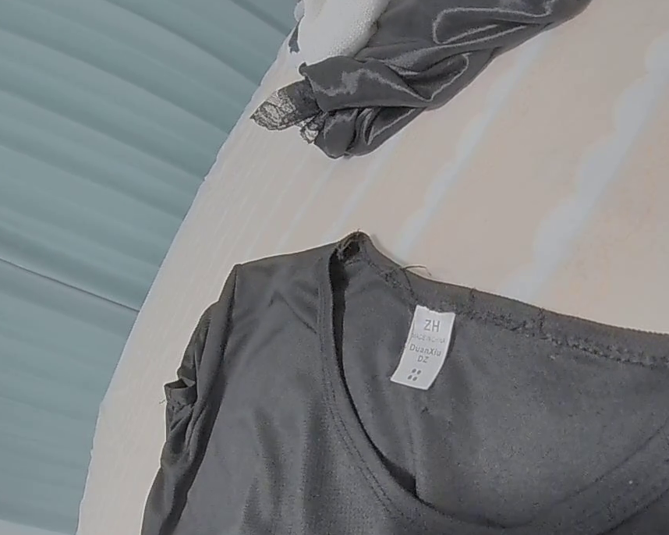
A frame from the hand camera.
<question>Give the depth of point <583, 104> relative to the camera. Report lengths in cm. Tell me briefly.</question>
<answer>I'd say 15cm.</answer>
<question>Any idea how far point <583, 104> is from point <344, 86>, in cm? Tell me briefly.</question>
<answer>Just about 16cm.</answer>
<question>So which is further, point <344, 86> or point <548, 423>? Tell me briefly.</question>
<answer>point <344, 86></answer>
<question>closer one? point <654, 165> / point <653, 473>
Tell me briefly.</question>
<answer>It's point <653, 473>.</answer>
